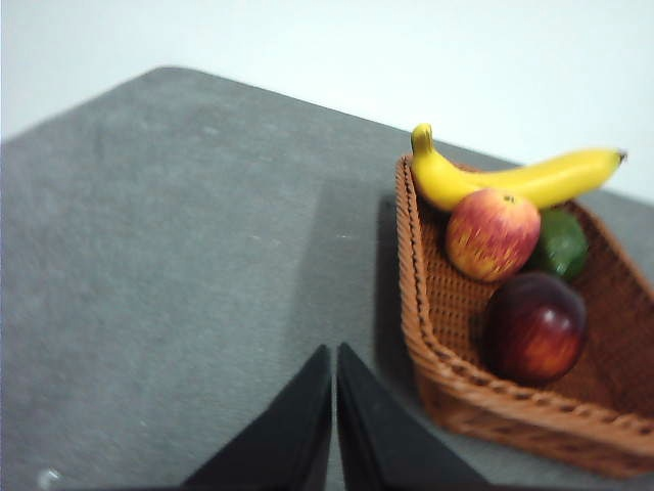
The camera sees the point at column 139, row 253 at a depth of 12.5 inches.
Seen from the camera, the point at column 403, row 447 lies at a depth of 3.0 inches.
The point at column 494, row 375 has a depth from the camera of 11.6 inches.
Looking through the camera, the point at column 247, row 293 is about 12.3 inches away.
